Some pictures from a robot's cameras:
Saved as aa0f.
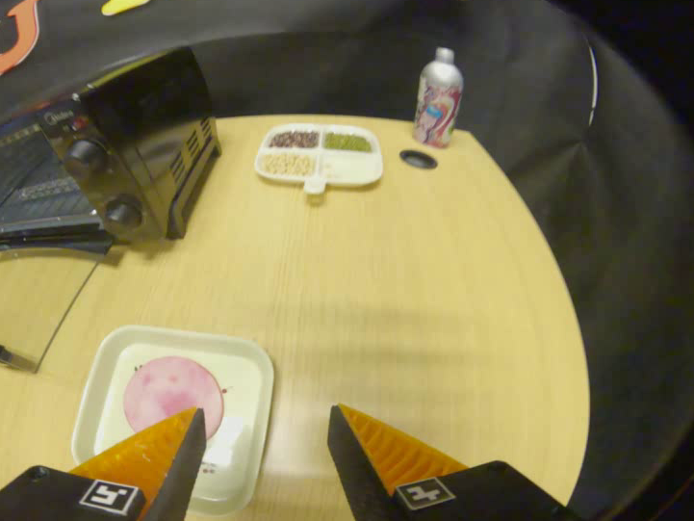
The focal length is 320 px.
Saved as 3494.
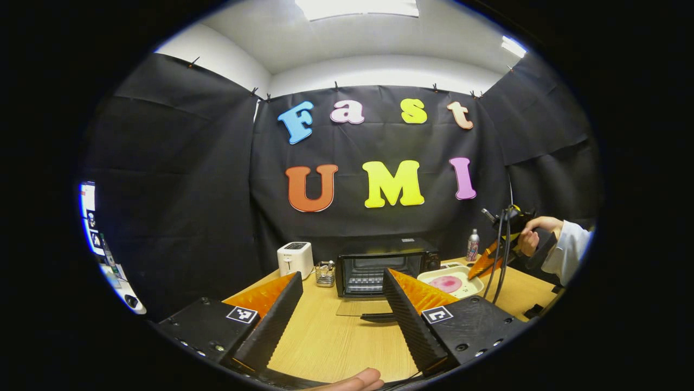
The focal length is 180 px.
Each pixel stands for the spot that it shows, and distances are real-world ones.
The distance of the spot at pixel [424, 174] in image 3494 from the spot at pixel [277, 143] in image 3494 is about 92.1 centimetres.
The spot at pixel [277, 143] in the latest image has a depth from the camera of 100.2 centimetres.
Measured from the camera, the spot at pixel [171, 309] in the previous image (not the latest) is 23.8 centimetres away.
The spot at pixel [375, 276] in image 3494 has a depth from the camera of 56.7 centimetres.
